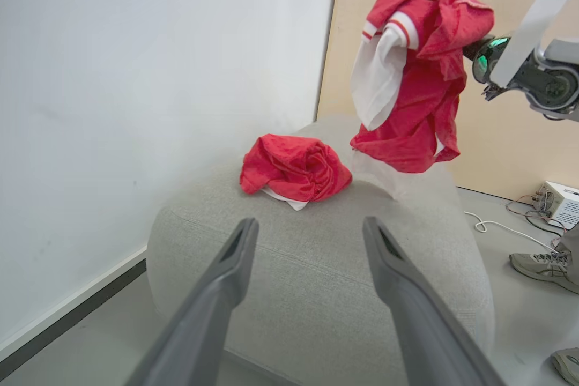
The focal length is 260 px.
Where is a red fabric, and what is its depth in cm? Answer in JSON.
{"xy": [293, 164], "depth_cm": 41.6}
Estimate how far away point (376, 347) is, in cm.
33.5
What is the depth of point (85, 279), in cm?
55.4
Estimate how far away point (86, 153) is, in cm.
48.5
